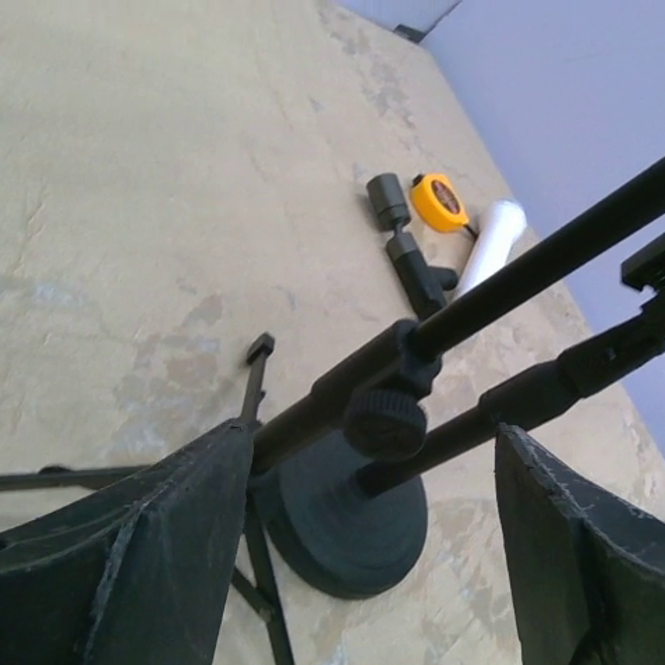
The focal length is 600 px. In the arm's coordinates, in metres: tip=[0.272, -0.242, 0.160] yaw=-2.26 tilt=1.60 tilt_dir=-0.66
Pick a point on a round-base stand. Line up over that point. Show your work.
Round-base stand: at (349, 537)
Spot straight below the gripper: (124, 605)
Offset right in the image ≈ 0.094 m
Offset up in the image ≈ 0.053 m
Image right, in the arm's axes = (cos(yaw), sin(yaw)) = (cos(-2.26), sin(-2.26)) = (-0.636, -0.772)
Image up, in the arm's axes = (-sin(yaw), cos(yaw)) = (0.772, -0.636)
Move = offset right × image right + offset up × image up = 0.094 × (-0.636, -0.772) + 0.053 × (0.772, -0.636) = (-0.019, -0.106) m
Goal = tip + move = (0.272, -0.242) + (-0.019, -0.106) = (0.253, -0.348) m
Length of the move = √((-0.019)² + (-0.106)²) = 0.108 m
Already lined up (within 0.02 m)? 0.108 ≥ 0.02, so no
